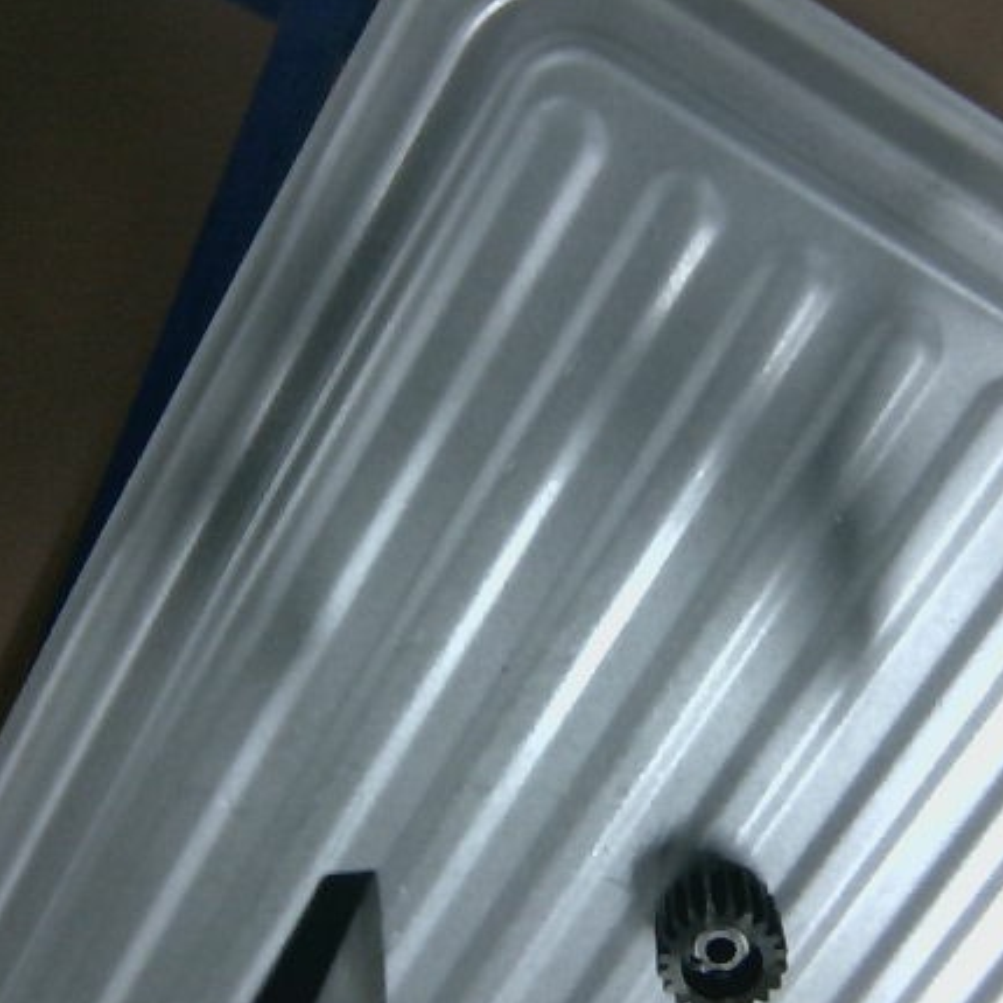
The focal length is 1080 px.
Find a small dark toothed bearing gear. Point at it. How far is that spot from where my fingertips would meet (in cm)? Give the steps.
Where the fingertips would meet: at (698, 892), depth ~ 16.0 cm
Small dark toothed bearing gear: at (719, 934), depth ~ 18.1 cm
Forward = object depth - fingertip depth = 18.1 - 16.0 = 2.1 cm
Right of the fingertips ~ 0.5 cm
Down from the fingertips ~ 1.5 cm
Distance = sqrt(forward**2 + right**2 + down**2) = sqrt(2.1**2 + 0.5**2 + 1.5**2) = 2.6 cm
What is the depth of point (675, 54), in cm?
16.0
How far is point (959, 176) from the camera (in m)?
0.163
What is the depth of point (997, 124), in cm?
16.2
